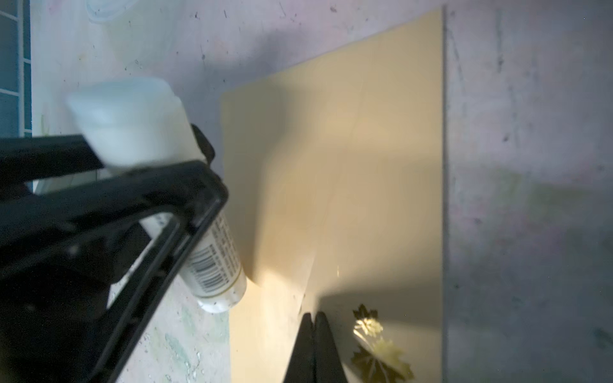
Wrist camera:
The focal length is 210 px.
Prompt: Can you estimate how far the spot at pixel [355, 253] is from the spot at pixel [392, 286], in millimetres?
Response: 17 millimetres

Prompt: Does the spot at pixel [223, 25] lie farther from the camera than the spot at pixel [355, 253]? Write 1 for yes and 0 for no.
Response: 1

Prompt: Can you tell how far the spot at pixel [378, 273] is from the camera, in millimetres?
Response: 84 millimetres

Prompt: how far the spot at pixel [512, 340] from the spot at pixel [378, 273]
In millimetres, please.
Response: 42 millimetres

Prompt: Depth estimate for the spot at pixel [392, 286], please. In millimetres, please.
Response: 81 millimetres

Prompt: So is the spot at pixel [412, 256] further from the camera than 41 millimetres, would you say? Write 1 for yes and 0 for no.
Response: 1

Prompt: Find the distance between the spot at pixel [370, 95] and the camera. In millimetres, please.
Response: 83 millimetres

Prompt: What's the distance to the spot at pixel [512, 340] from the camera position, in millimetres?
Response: 65 millimetres

